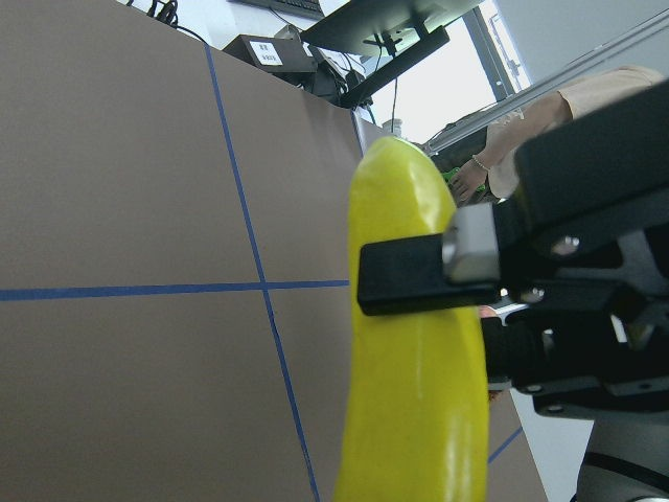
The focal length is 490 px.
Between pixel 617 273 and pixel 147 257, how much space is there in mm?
491

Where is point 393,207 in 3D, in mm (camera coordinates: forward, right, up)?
(163, 20, 15)

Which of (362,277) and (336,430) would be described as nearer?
(362,277)

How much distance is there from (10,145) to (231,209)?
270 millimetres

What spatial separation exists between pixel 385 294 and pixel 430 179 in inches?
2.25

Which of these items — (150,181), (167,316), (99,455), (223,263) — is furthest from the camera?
(223,263)

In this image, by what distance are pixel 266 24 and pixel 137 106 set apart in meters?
0.641

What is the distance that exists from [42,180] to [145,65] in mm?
243

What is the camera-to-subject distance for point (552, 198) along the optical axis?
0.374ft

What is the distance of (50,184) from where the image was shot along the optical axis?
0.473m

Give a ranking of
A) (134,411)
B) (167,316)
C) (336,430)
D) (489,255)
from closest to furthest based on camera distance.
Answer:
1. (489,255)
2. (134,411)
3. (167,316)
4. (336,430)

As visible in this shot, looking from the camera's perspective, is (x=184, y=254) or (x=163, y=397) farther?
(x=184, y=254)

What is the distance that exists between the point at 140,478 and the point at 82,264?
0.684ft

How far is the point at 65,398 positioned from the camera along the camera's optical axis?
0.415 metres

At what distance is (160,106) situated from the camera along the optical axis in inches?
24.68

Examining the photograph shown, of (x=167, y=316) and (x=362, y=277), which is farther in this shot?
(x=167, y=316)

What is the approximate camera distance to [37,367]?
407mm

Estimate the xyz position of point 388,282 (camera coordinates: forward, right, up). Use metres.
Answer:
(0.135, 0.015, -0.008)

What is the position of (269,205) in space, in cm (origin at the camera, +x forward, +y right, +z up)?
(73.3, -9.9, 7.2)

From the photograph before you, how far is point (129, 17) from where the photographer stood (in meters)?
0.638

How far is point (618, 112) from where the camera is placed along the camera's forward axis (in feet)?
0.373

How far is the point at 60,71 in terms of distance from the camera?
1.730 ft

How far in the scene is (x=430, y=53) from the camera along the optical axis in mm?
1103
